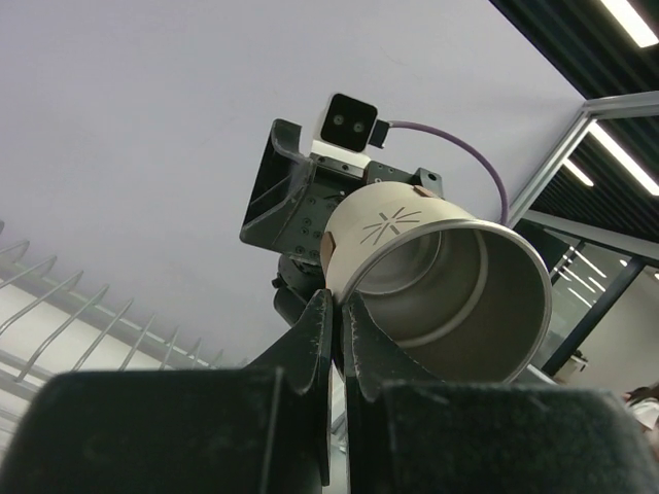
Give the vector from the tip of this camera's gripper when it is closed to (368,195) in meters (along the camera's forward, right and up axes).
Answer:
(0.027, 0.014, 0.042)

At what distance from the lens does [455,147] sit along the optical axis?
82.6 cm

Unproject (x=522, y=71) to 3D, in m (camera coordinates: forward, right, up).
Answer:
(0.811, 0.382, 0.359)

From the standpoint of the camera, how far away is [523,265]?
14.9cm

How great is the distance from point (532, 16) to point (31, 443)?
9.820 ft

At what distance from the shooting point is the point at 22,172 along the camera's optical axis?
0.708 m

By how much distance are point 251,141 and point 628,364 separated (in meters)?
5.230

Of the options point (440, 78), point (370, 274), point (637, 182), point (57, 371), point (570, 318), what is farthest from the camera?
point (570, 318)

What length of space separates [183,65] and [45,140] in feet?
0.909

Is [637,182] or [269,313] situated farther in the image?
[637,182]

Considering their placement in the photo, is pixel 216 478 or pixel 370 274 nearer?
pixel 216 478

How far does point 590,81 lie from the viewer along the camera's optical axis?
254.5 centimetres

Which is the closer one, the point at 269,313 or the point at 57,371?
the point at 57,371

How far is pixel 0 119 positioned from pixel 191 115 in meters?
0.315

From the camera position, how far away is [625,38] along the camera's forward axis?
7.298 ft

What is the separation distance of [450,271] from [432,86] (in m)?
0.697

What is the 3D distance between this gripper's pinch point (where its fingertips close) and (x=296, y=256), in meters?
0.124

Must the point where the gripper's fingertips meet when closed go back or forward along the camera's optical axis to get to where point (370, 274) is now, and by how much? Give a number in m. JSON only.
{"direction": "forward", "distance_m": 0.056}

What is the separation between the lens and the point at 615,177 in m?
3.703

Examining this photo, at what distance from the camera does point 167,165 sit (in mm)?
745

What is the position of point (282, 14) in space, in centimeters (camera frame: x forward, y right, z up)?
(71.4, -9.3, 41.7)

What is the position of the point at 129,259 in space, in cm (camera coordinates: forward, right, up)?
(77.6, -39.9, -2.4)

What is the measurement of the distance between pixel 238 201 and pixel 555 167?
0.674 meters

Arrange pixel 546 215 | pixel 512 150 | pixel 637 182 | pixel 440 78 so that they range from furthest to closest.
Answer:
pixel 546 215 > pixel 637 182 > pixel 512 150 > pixel 440 78

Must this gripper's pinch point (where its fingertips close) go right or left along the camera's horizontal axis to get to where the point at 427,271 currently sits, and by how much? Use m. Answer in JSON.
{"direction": "right", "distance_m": 0.045}

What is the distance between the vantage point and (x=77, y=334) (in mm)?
692

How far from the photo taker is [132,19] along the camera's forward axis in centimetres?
67.8
